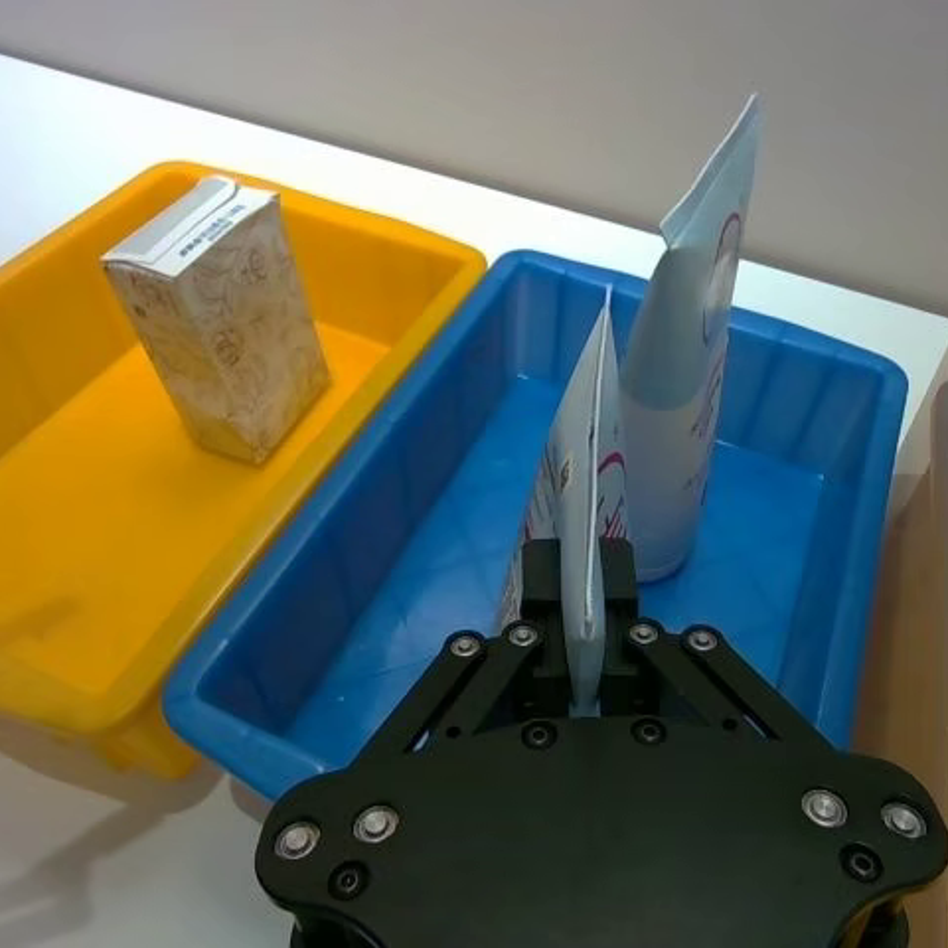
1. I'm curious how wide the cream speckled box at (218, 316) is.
6.5 centimeters
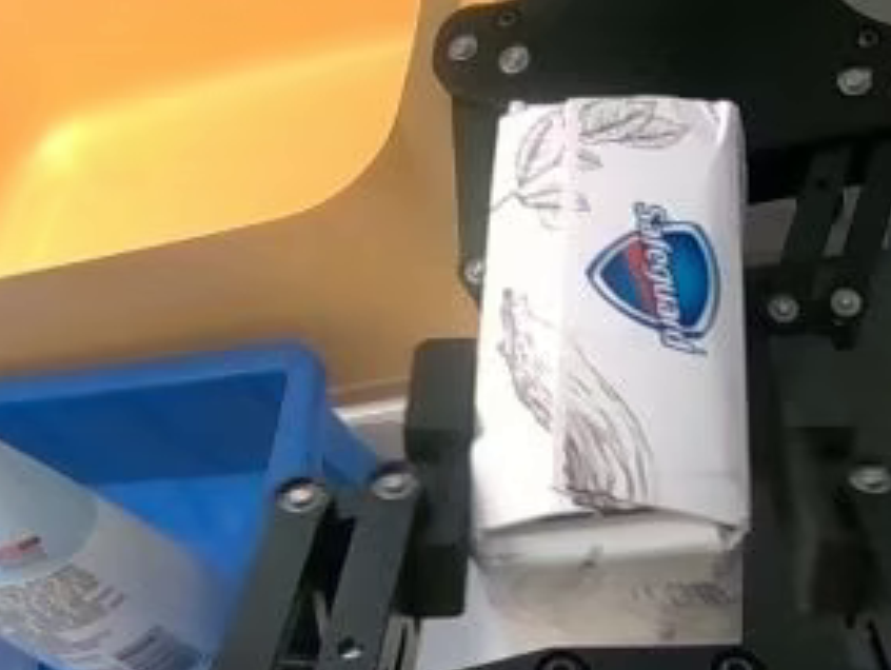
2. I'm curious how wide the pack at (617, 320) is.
3.2 centimeters
